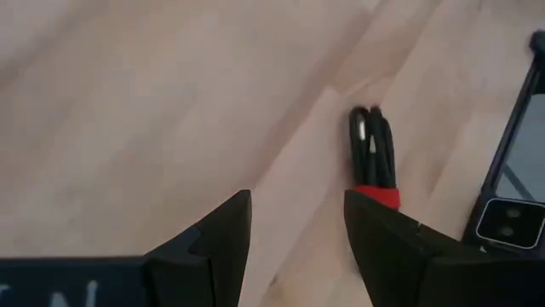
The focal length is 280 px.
How much distance separates the camera from the spot at pixel (x=65, y=235), in millimetres? Roughly is fine.
Answer: 136 mm.
Depth order question: does the spot at pixel (x=149, y=16) come after the spot at pixel (x=328, y=224) going away from the camera? Return a boolean.
Answer: False
Distance from the spot at pixel (x=149, y=16) to the spot at pixel (x=257, y=261), in millimetres? Roughly is fine.
Answer: 160 mm.
Checking: how far is the spot at pixel (x=391, y=48) from my camera right now, in millimetres? Roughly is fine.
Answer: 234 mm.
camera to the spot at pixel (x=347, y=202) distance pls
[millimetres] Roughly is fine.
Answer: 103 mm.
depth of the spot at pixel (x=300, y=49)
[millimetres] Roughly is fine.
Answer: 197 mm.
